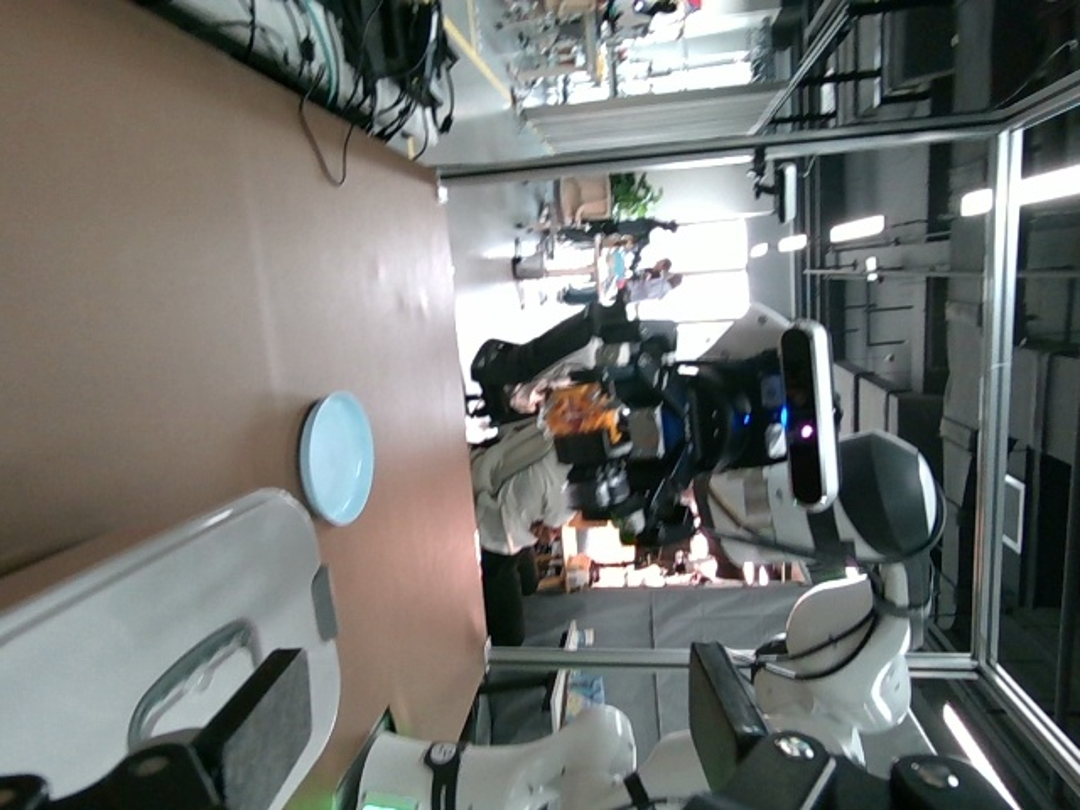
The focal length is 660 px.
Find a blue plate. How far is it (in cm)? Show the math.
Pixel: (334, 439)
Endpoints: (336, 392), (336, 523)
Size in pixels = 523 - 392 = 131 px
Physical size ≈ 18.3 cm
Distance = focal length × physical size / size in pixels = 660 × 18.3 / 131 = 92.2 cm
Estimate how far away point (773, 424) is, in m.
0.35
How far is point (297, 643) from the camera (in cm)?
53.3
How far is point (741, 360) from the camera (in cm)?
37.1
